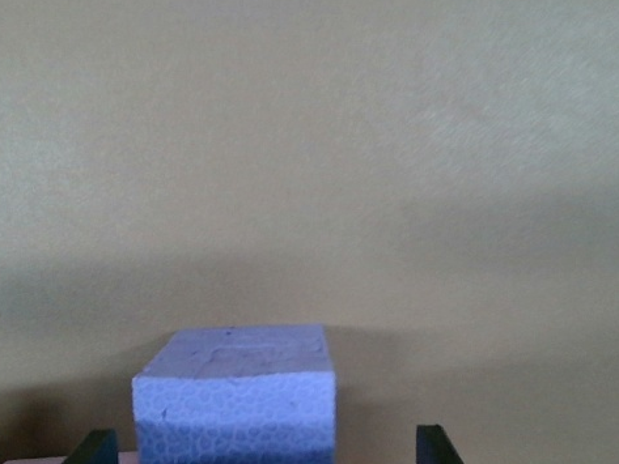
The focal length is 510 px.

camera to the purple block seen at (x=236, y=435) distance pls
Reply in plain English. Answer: Estimated at 5.6 in.
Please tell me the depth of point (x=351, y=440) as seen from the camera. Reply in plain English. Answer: Looks like 8.2 in.
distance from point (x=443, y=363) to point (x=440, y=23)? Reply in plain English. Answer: Somewhere around 5.3 in.
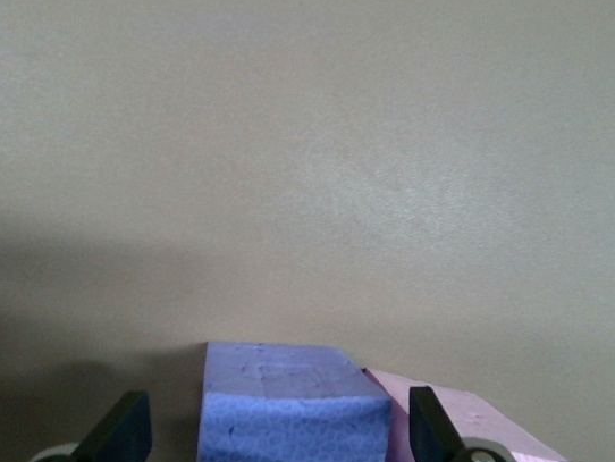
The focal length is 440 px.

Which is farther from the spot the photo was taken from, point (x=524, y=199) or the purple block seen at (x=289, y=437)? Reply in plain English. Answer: Point (x=524, y=199) is deeper.
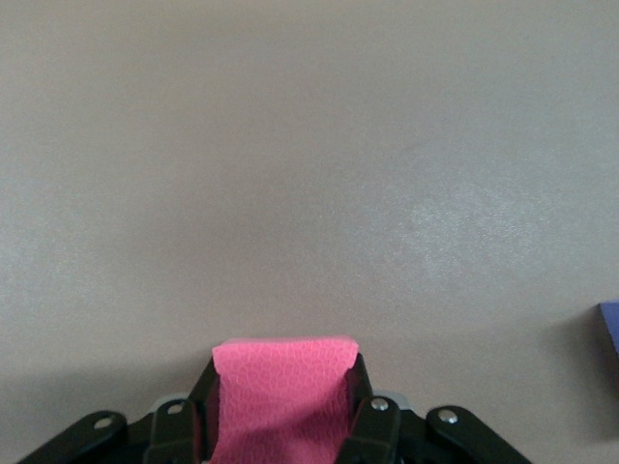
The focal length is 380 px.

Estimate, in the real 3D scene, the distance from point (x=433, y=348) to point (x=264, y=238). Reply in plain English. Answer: Estimated: 4.3 in.
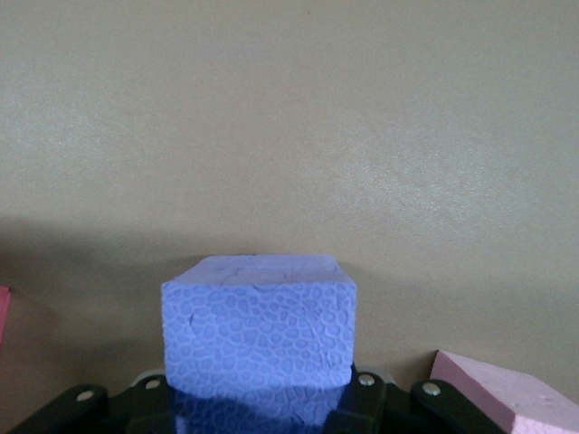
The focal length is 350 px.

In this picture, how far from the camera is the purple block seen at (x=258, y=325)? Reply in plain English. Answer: It's about 4.2 in away.
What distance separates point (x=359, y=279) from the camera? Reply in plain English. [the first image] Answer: 8.0 in.
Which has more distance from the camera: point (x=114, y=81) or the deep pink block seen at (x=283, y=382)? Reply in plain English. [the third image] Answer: It's point (x=114, y=81).
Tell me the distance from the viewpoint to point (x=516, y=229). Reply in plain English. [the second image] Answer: It's 8.3 in away.
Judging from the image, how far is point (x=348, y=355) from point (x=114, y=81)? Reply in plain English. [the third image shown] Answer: About 8.3 in apart.
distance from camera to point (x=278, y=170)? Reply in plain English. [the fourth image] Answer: Close to 7.4 in.
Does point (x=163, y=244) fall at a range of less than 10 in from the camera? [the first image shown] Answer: yes
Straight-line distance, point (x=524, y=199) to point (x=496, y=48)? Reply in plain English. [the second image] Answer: Roughly 2.9 in.
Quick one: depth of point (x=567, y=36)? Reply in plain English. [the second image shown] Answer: Approximately 8.5 in.
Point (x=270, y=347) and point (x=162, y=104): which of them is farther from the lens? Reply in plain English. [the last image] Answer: Point (x=162, y=104) is further away.
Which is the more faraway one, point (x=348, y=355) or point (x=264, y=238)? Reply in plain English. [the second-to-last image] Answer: The farther one is point (x=264, y=238).
